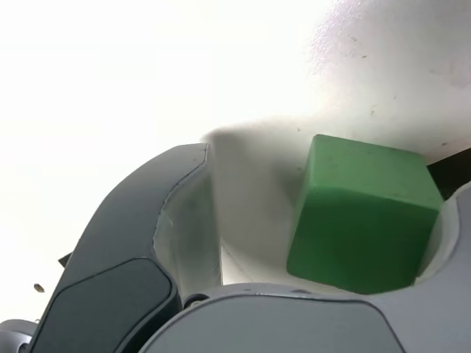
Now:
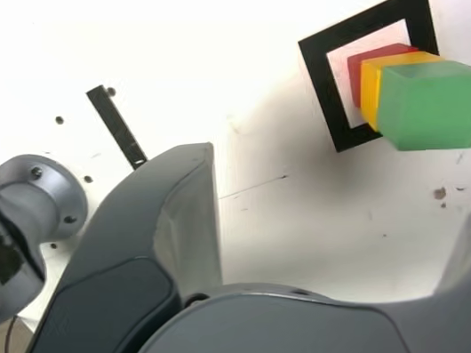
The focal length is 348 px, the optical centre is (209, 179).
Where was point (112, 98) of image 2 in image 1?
hidden
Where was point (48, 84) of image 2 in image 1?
[14, 250]
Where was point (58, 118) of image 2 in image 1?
[38, 286]
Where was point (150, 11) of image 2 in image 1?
[111, 158]
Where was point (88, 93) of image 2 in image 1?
[63, 261]
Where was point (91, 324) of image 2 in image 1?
on the gripper
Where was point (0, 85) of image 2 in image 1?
out of view
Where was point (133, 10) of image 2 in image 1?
[88, 158]
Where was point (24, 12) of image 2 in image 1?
out of view
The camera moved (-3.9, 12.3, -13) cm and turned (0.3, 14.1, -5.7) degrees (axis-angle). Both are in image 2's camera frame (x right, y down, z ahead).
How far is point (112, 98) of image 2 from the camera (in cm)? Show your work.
Match in image 1: hidden, so can't triangulate
Estimated depth ≈ 32.4 cm
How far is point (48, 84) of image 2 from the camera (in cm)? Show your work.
Match in image 1: (14, 250)
Lens distortion: small
With the camera's turn undone = (14, 250) rotated by (-0.3, -14.1, 5.7) degrees = (-128, 238)
Disparity in x = -128 - 48 = -176 px
Pixels from centre = -128 - 209 = -337 px
Depth = (focal length * move right - pixels from centre * move ahead) / disparity = (348 * (-3.9) - (-337) * (-13)) / (-176) = (-1357.2 - 4381) / (-176) = -5738.2 / (-176) = 32.6 cm
